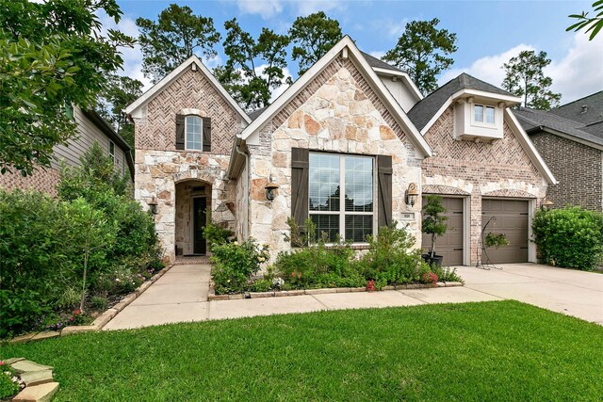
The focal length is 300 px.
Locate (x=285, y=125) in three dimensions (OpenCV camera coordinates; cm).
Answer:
(-34, -165, 648)

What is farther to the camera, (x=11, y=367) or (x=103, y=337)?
(x=103, y=337)

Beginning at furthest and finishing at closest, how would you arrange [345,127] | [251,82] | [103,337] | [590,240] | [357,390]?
1. [251,82]
2. [590,240]
3. [345,127]
4. [103,337]
5. [357,390]

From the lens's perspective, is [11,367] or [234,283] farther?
[234,283]

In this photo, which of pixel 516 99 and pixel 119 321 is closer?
pixel 119 321

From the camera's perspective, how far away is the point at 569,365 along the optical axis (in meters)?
2.98

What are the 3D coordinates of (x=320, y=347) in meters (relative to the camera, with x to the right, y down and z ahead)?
(0.21, 1.61, 3.25)

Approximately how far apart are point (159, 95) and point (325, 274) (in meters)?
8.15

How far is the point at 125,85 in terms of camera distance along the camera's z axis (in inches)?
903

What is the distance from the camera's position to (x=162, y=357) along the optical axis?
300cm

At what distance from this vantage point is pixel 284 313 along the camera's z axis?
4.51 metres

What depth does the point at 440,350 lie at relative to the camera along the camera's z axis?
127 inches

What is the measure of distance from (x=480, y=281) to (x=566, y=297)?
158cm

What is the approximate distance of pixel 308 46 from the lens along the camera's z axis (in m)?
21.7

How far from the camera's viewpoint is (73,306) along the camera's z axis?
14.5ft

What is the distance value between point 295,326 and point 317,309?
0.89 meters

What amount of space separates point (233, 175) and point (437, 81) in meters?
20.2

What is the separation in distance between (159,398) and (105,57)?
10.6 ft

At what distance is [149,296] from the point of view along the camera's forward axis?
18.1 ft

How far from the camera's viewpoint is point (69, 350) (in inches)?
123

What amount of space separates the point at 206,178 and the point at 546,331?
9386mm

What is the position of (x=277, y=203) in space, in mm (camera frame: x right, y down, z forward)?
(-515, 61, 6332)

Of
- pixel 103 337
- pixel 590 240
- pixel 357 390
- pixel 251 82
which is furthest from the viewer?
pixel 251 82
